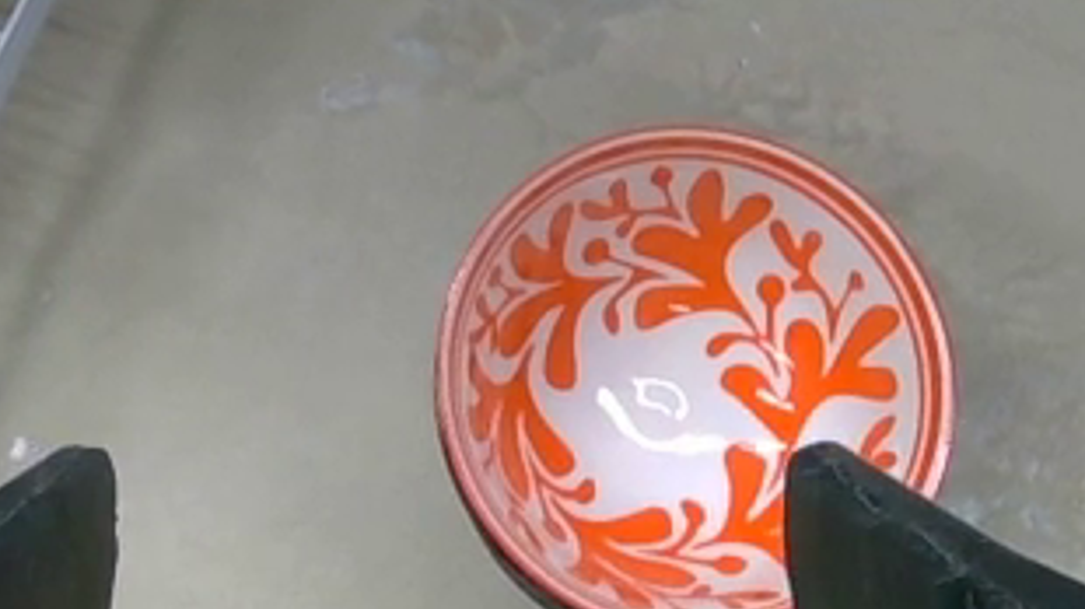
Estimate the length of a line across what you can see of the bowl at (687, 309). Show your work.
Real size ≈ 11.6 cm
Edge pixels: (503, 558), (867, 203)
Apparent size = √((867 - 503)² + (558 - 203)²) = 508 px
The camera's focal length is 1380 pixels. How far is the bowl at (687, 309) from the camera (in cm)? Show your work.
Depth = focal length × real size / apparent size = 1380 × 11.6 / 508 = 31.5 cm
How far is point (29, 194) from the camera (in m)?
0.440
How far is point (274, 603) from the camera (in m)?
0.399
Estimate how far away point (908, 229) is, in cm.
40.8
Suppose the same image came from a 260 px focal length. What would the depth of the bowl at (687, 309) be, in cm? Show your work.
Depth = focal length × real size / apparent size = 260 × 11.6 / 508 = 5.9 cm
